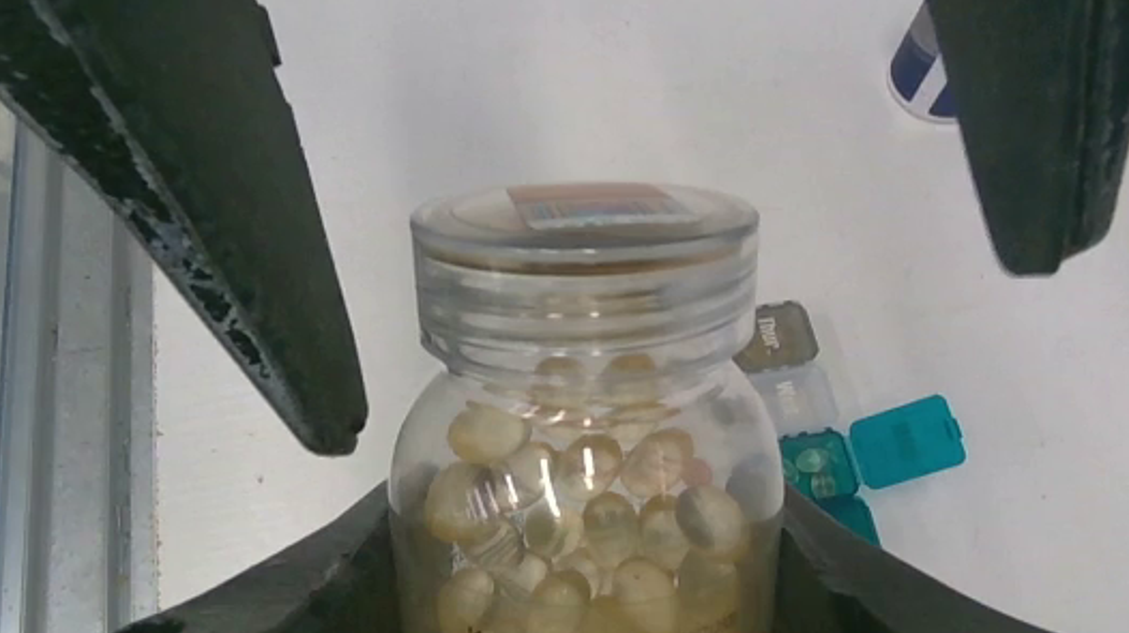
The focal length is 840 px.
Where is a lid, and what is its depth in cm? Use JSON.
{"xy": [531, 275], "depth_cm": 7.9}
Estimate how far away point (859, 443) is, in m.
0.328
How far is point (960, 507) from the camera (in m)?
0.347
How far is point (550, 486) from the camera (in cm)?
8.6
